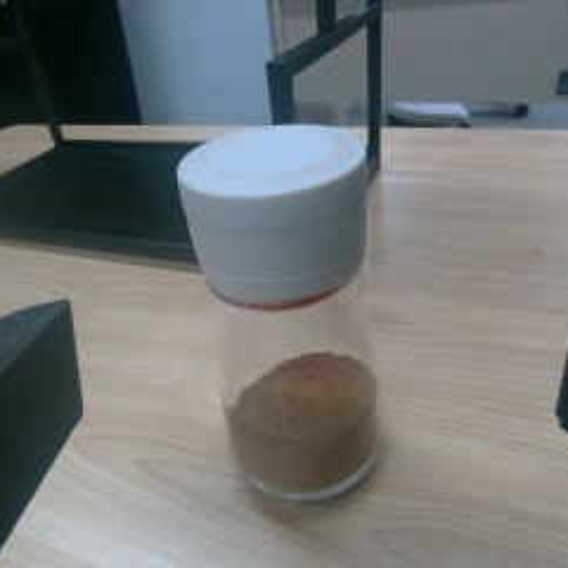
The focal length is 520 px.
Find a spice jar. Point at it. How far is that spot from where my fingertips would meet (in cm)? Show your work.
Where the fingertips would meet: pixel (312, 314), depth ≈ 11.2 cm
Spice jar: pixel (270, 181), depth ≈ 13.1 cm
Ahead = object depth - fingertip depth = 13.1 - 11.2 = 1.9 cm
Right of the fingertips ≈ -0.9 cm
Down from the fingertips ≈ -3.3 cm
Total distance = √(ahead² + right² + down²) = √(1.9² + (-0.9)² + (-3.3)²) = 3.9 cm
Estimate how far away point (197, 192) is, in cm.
13.4
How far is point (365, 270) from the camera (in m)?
0.345
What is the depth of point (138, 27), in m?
1.928
